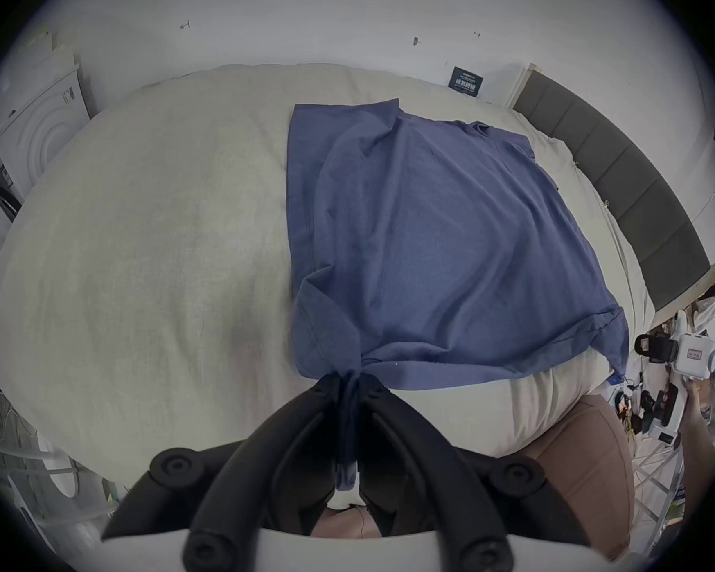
Question: Please report the distance between the lens and the surface at (482, 378). (in meters)
Answer: 0.187 m

Question: please estimate depth for the surface at (422, 280)
(in meters)
Answer: 0.221 m

Question: Quick check: how far is the surface at (464, 277) from the surface at (422, 280)? (in meters)
Answer: 0.051 m

Question: Does the camera see the surface at (494, 294) from a shorter distance than the surface at (310, 78)? Answer yes or no.
Answer: yes

Question: Camera-to-surface at (469, 334) range? (in meters)
Answer: 0.206 m

